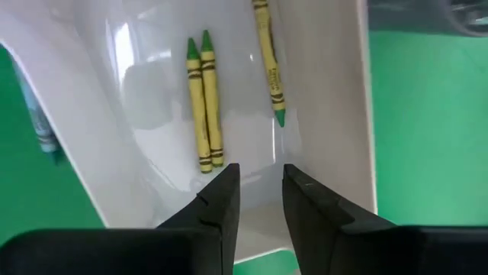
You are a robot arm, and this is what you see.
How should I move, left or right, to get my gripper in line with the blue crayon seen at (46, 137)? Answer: That's left.
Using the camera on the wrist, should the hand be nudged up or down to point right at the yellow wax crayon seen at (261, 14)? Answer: It's up.
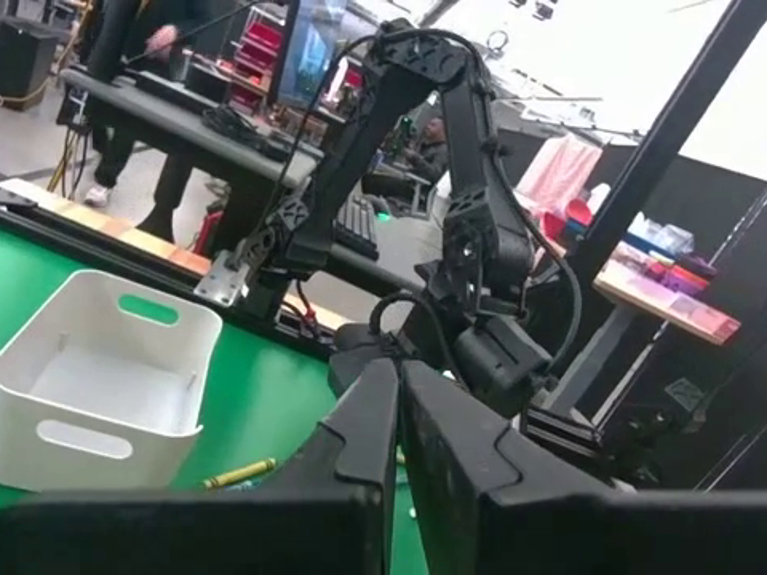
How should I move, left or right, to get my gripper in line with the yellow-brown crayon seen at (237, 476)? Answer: That's left.
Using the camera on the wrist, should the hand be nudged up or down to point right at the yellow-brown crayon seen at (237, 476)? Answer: It's down.
